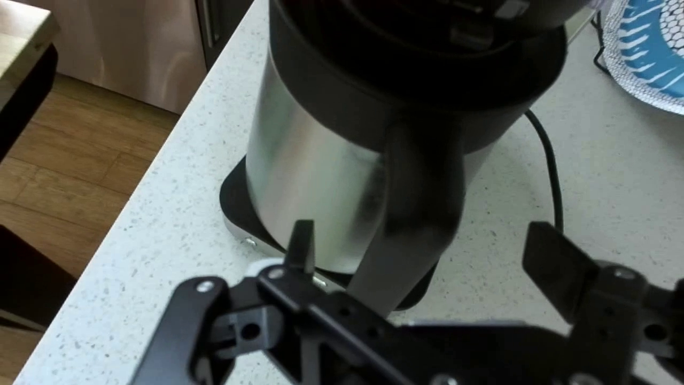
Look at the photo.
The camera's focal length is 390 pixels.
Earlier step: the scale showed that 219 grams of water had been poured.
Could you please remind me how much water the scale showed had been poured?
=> 219 grams
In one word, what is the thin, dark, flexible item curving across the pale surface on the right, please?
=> Cord
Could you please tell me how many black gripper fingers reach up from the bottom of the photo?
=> Two fingers
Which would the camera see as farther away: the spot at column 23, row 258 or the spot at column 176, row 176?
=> The spot at column 23, row 258.
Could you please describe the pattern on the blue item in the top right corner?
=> It has white streaks and a patch of white, scale-like shapes on a blue background.
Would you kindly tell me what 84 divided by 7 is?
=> 84 divided by 7 is 12.
